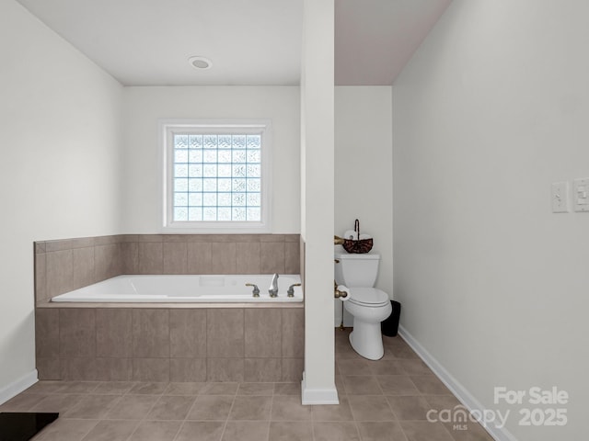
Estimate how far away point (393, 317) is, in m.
2.912
